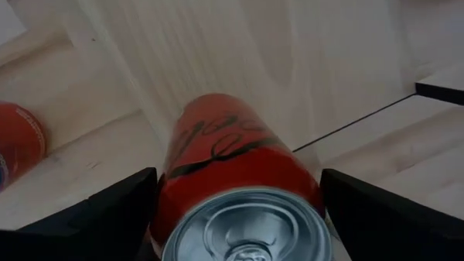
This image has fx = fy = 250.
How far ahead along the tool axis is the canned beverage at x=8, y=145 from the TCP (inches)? The canned beverage at x=8, y=145 is 2.7 inches ahead.
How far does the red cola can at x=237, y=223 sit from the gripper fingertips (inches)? 1.2 inches.
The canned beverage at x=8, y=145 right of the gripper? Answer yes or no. no
